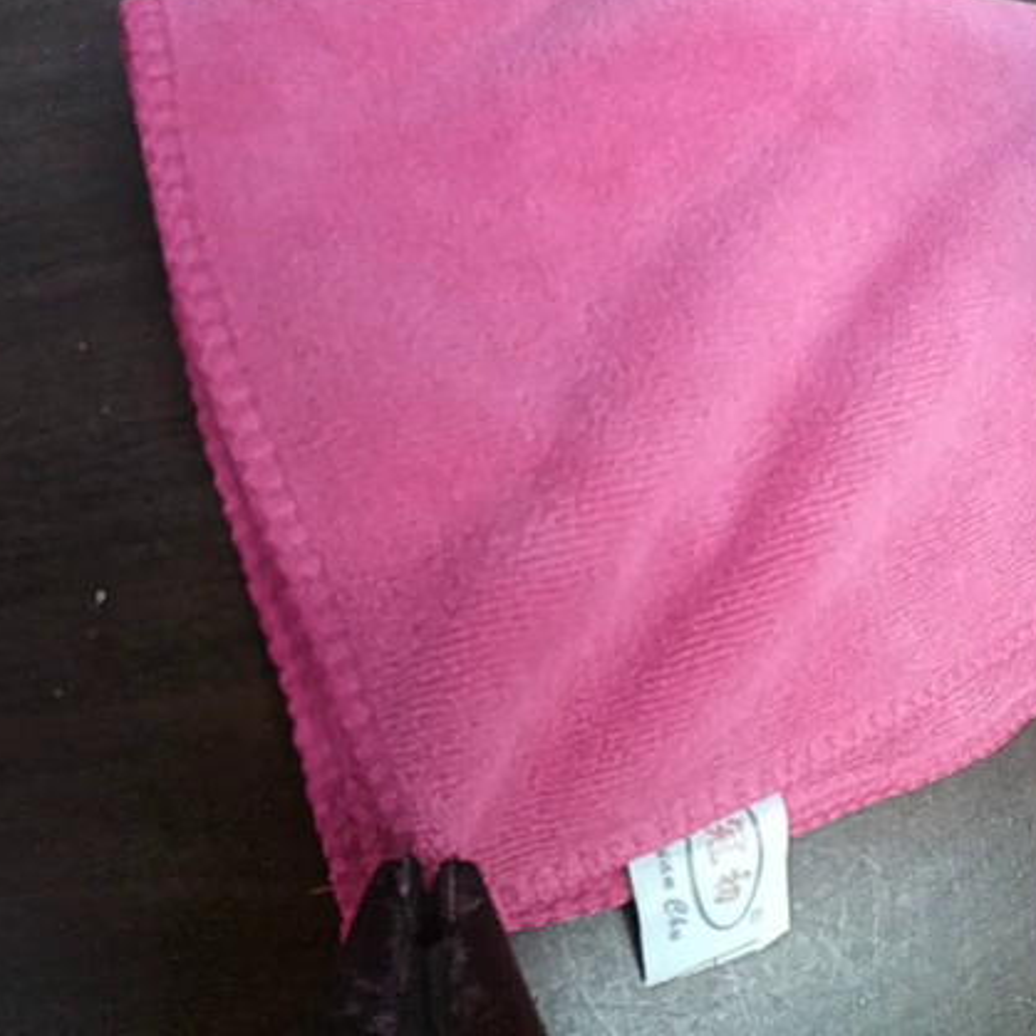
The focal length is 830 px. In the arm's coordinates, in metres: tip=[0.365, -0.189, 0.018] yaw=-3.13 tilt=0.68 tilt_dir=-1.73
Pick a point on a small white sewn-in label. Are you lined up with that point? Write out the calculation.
Small white sewn-in label: at (712, 893)
Spot straight below the gripper: (418, 884)
Gap right in the image ≈ 0.041 m
Gap up in the image ≈ -0.004 m
Image right, in the arm's axes = (cos(yaw), sin(yaw)) = (cos(-3.13), sin(-3.13)) = (-1.000, -0.012)
Image up, in the arm's axes = (-sin(yaw), cos(yaw)) = (0.012, -1.000)
Move = gap right · image right + gap up · image up = 0.041 · (-1.000, -0.012) + (-0.004) · (0.012, -1.000) = (-0.041, 0.004) m
Goal = tip + move = (0.365, -0.189) + (-0.041, 0.004) = (0.324, -0.185) m
Length of the move = √((-0.041)² + 0.004²) = 0.041 m
Lined up (within 0.02 m)? 0.041 ≥ 0.02, so no
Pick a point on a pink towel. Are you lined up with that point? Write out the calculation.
Pink towel: at (690, 355)
Spot straight below the gripper: (418, 884)
Gap right in the image ≈ 0.036 m
Gap up in the image ≈ 0.071 m
Image right, in the arm's axes = (cos(yaw), sin(yaw)) = (cos(-3.13), sin(-3.13)) = (-1.000, -0.012)
Image up, in the arm's axes = (-sin(yaw), cos(yaw)) = (0.012, -1.000)
Move = gap right · image right + gap up · image up = 0.036 · (-1.000, -0.012) + 0.071 · (0.012, -1.000) = (-0.035, -0.071) m
Goal = tip + move = (0.365, -0.189) + (-0.035, -0.071) = (0.330, -0.260) m
Length of the move = √((-0.035)² + (-0.071)²) = 0.079 m
Lined up (within 0.02 m)? 0.079 ≥ 0.02, so no
